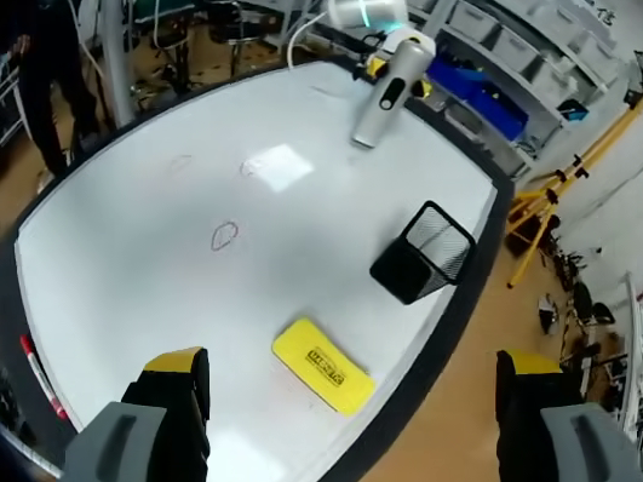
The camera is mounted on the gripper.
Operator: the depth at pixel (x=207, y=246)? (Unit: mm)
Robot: 292 millimetres
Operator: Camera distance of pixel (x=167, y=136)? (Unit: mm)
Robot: 359 millimetres
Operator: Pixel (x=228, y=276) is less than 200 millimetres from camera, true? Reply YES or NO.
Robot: NO
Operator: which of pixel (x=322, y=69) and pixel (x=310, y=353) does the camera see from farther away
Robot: pixel (x=322, y=69)
